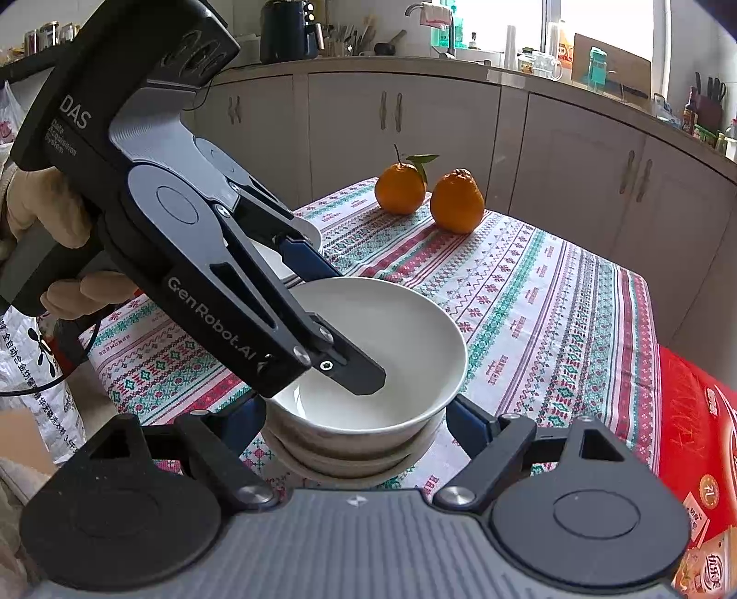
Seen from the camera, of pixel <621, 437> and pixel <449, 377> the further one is pixel <621, 437>.
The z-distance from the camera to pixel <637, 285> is 411 millimeters.
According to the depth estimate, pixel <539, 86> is 721 millimeters from the camera.
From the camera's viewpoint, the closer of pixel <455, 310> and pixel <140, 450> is pixel <140, 450>.
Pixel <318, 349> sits 124 millimeters from the camera.
